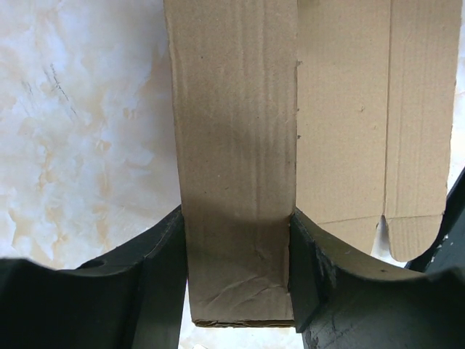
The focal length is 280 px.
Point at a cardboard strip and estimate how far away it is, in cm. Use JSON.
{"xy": [233, 47], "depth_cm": 10.5}
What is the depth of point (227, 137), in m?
0.113
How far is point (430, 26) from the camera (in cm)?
20.6
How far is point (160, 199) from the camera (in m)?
0.210
